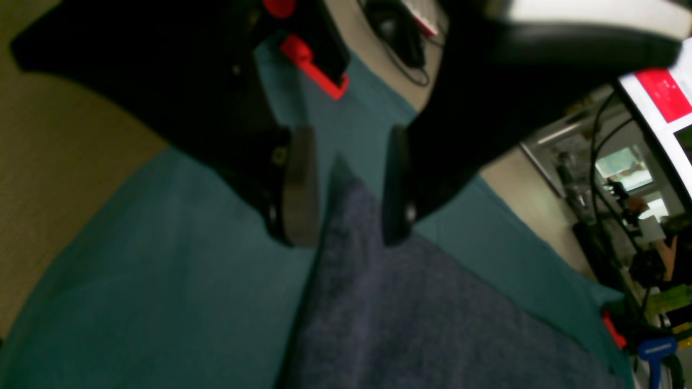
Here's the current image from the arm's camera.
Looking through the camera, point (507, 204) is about 16.0 in away.
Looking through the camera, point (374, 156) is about 8.9 in away.
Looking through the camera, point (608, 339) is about 17.1 in away.
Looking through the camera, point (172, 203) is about 4.4 in away.
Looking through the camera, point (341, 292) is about 5.6 in away.
